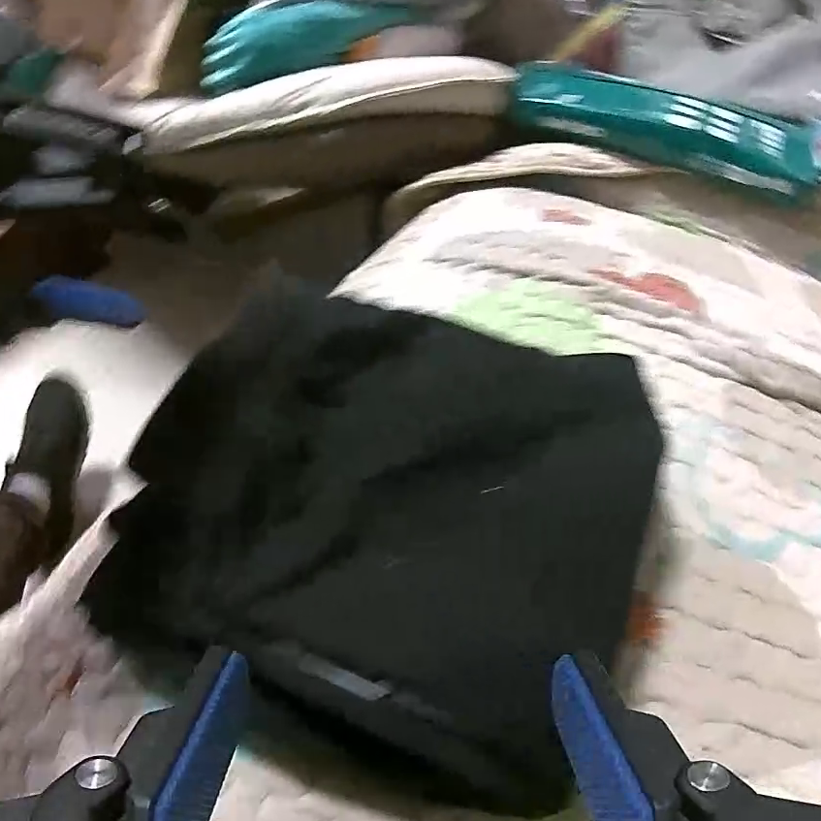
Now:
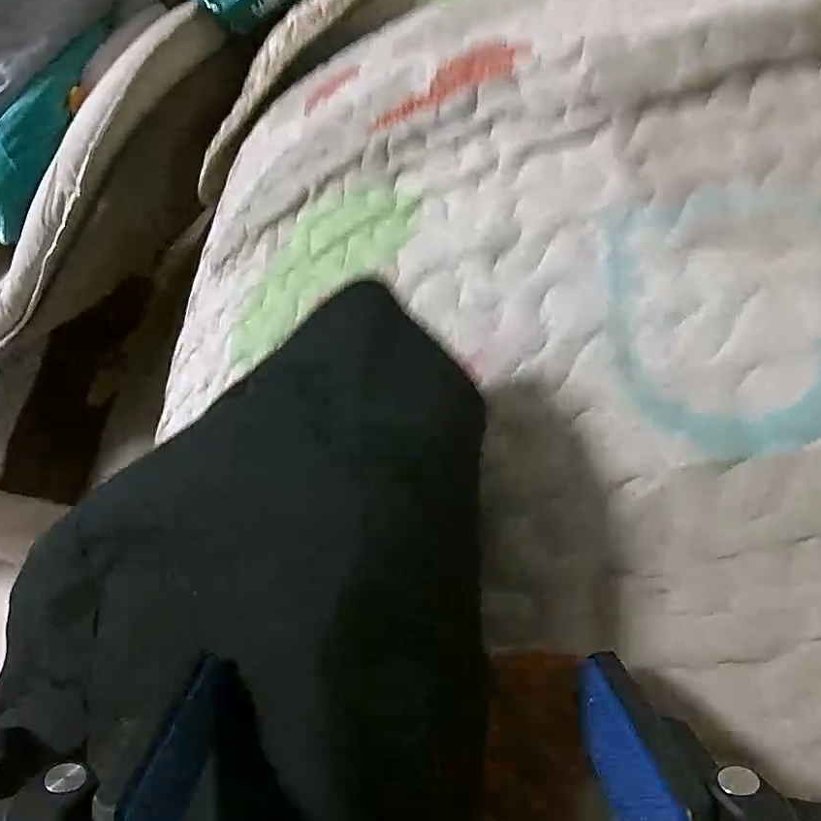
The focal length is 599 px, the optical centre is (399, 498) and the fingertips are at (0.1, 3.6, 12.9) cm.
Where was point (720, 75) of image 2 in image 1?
[792, 396]
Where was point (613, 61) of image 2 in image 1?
[751, 352]
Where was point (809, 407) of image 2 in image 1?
[764, 546]
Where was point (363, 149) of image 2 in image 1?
[586, 280]
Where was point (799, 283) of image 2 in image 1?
[779, 502]
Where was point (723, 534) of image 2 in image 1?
[712, 569]
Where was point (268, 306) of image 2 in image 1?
[484, 316]
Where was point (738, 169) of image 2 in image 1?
[774, 440]
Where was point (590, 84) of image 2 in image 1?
[735, 355]
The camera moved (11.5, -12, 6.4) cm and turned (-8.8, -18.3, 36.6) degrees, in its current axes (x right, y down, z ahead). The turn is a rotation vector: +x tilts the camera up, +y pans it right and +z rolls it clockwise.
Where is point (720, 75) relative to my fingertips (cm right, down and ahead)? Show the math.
Match in image 1: (792, 396)
Lens distortion: too large to triangulate
Depth ≈ 14.3 cm
Right of the camera ≈ 10.9 cm
Down from the camera ≈ -14.4 cm
Offset = (right, down, depth) − fingertips = (10.9, -14.4, 14.3) − (0.1, 3.6, 12.9) = (10.8, -18.0, 1.4) cm
Is that point where the fingertips would close? no
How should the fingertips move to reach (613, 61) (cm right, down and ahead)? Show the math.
Match in image 1: (751, 352)
Lens distortion: too large to triangulate
Depth ≈ 16.1 cm
Right of the camera ≈ 7.6 cm
Down from the camera ≈ -15.6 cm
Offset = (right, down, depth) − fingertips = (7.6, -15.6, 16.1) − (0.1, 3.6, 12.9) = (7.5, -19.2, 3.2) cm
Is that point where the fingertips would close? no
